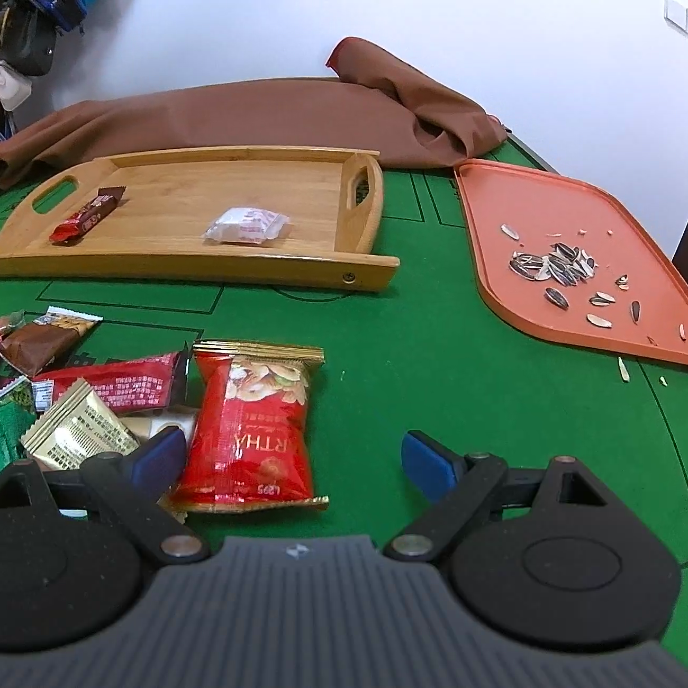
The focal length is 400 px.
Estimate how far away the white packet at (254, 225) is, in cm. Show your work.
Actual size ~ 5.3 cm
Opposite edges: (211, 224), (283, 227)
Size in the image = sqrt((283 - 211)**2 + (227 - 224)**2) = 72 px
Depth = focal length * actual size / size in the image = 400 * 5.3 / 72 = 29.4 cm
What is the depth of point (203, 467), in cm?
13.9
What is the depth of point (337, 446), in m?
0.179
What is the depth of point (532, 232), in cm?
33.0
